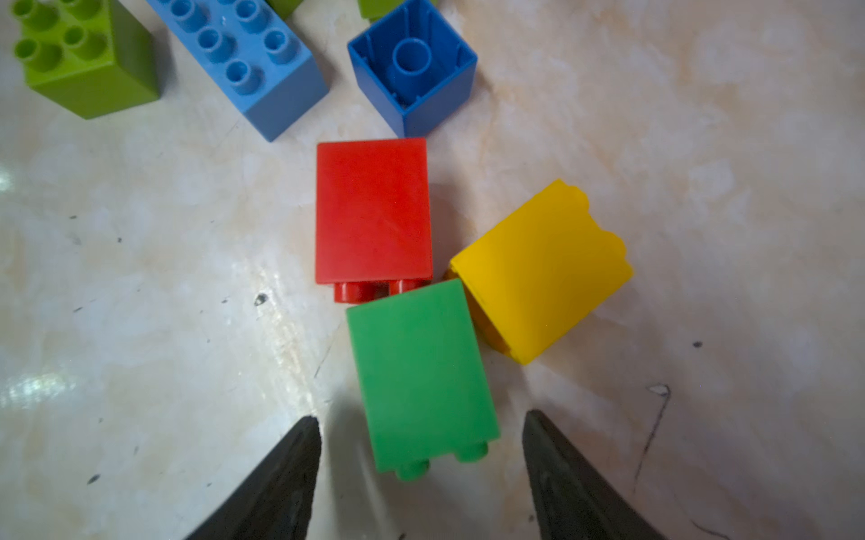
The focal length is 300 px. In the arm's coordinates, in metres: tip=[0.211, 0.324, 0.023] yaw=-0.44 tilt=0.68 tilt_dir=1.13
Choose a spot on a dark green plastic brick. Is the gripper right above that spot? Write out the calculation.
Dark green plastic brick: pixel (425, 389)
Going straight down, the gripper lands at: (423, 432)
Gap right in the picture ≈ 0.000 m
Gap up in the picture ≈ 0.016 m
Picture right, in the arm's axes = (cos(yaw), sin(yaw)) = (cos(-0.44), sin(-0.44)) = (0.905, -0.426)
Picture up, in the arm's axes = (-sin(yaw), cos(yaw)) = (0.426, 0.905)
Move = gap right × picture right + gap up × picture up = 0.000 × (0.905, -0.426) + 0.016 × (0.426, 0.905) = (0.007, 0.014) m
Goal = tip + move = (0.211, 0.324) + (0.007, 0.014) = (0.218, 0.338) m
Distance to move = √(0.007² + 0.014²) = 0.016 m
Lined up (within 0.02 m)? 0.016 < 0.02, so yes
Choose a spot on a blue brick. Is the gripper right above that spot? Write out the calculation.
Blue brick: pixel (412, 59)
Going straight down, the gripper lands at: (423, 432)
Gap right in the picture ≈ -0.004 m
Gap up in the picture ≈ 0.117 m
Picture right, in the arm's axes = (cos(yaw), sin(yaw)) = (cos(-0.44), sin(-0.44)) = (0.905, -0.426)
Picture up, in the arm's axes = (-sin(yaw), cos(yaw)) = (0.426, 0.905)
Move = gap right × picture right + gap up × picture up = -0.004 × (0.905, -0.426) + 0.117 × (0.426, 0.905) = (0.046, 0.108) m
Goal = tip + move = (0.211, 0.324) + (0.046, 0.108) = (0.257, 0.432) m
Distance to move = √(0.046² + 0.108²) = 0.117 m
Lined up (within 0.02 m)? 0.117 ≥ 0.02, so no
